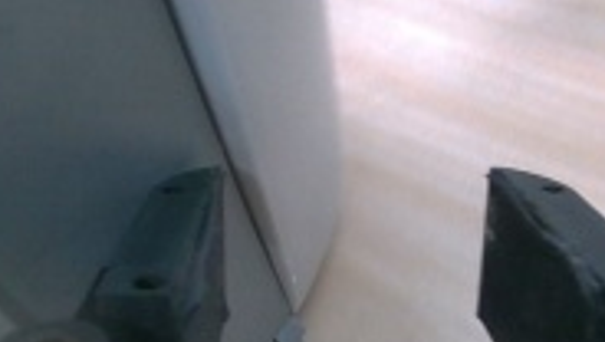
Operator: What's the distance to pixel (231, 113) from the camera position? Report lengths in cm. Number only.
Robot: 10.6
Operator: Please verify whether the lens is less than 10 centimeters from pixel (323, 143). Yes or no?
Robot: No
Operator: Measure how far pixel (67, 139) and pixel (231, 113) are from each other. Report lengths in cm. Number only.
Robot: 3.0
